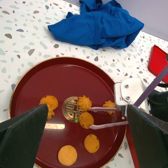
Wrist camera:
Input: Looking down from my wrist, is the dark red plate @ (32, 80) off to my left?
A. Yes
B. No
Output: A. Yes
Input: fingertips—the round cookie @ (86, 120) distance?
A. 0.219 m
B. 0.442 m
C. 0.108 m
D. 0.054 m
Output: A. 0.219 m
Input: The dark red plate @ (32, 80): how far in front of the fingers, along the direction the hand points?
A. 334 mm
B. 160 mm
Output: B. 160 mm
